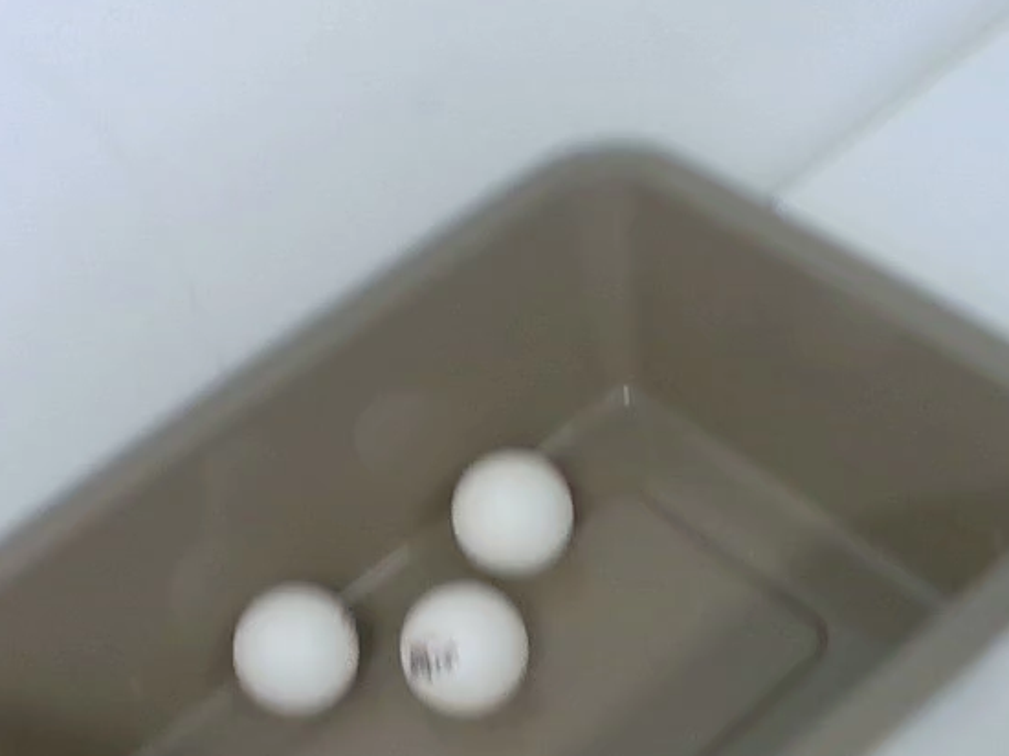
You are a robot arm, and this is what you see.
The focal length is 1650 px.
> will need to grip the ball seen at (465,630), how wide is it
1.6 inches
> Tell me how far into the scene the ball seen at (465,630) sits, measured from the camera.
19.7 inches
